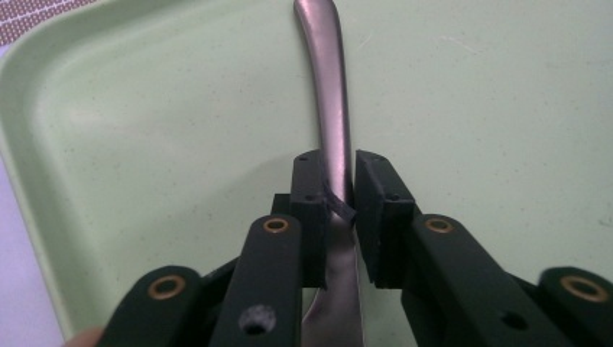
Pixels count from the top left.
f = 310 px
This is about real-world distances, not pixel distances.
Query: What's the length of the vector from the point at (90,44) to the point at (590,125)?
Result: 21.3 cm.
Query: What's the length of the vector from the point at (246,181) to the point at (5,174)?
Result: 8.8 cm.
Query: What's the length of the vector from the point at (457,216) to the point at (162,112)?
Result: 11.9 cm.
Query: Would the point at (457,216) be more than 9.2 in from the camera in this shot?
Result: No.
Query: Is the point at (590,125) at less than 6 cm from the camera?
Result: No.
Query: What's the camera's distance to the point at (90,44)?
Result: 13.0 cm.
